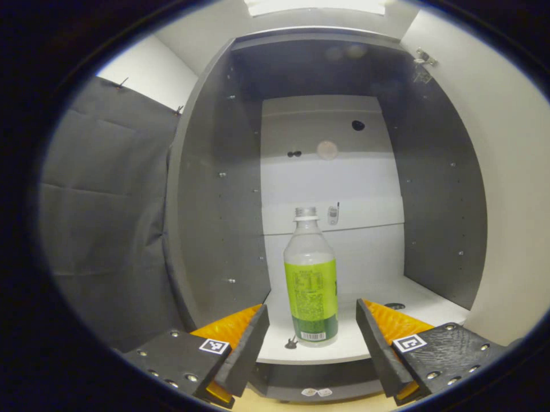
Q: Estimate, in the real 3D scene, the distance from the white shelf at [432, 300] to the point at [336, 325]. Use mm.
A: around 209 millimetres
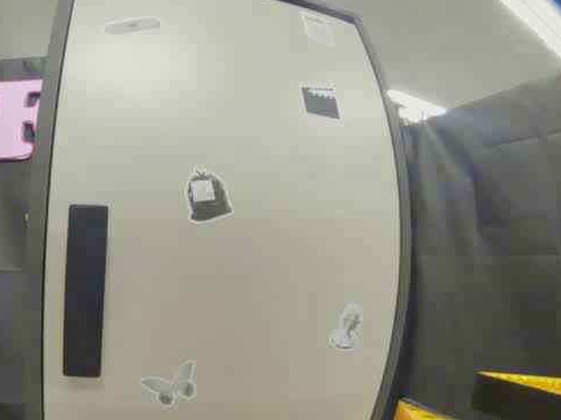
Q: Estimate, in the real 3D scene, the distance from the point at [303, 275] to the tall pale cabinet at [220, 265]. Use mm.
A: around 84 millimetres
